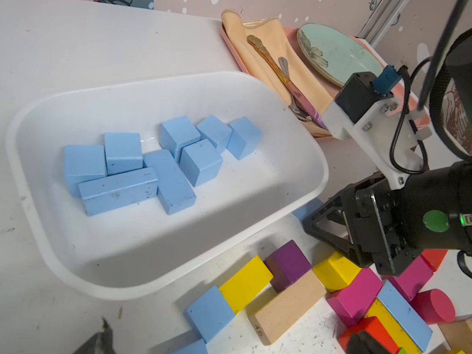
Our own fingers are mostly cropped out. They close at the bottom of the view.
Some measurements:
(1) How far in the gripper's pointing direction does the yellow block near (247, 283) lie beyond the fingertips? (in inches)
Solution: Approximately 4.0 in.
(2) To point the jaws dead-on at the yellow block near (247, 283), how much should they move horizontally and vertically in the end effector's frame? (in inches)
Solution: Right: 0.6 in, down: 2.8 in.
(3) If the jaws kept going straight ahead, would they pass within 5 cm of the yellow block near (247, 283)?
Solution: Nope.
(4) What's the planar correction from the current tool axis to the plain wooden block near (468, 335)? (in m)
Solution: Right: 0.238 m, down: 0.137 m.
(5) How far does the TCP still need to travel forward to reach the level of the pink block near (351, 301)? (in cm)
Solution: Approximately 11.1 cm.
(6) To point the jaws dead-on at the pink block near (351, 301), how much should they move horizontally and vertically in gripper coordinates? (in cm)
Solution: Right: 11.7 cm, down: 10.0 cm.
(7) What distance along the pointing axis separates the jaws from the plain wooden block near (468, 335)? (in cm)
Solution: Approximately 10.4 cm.
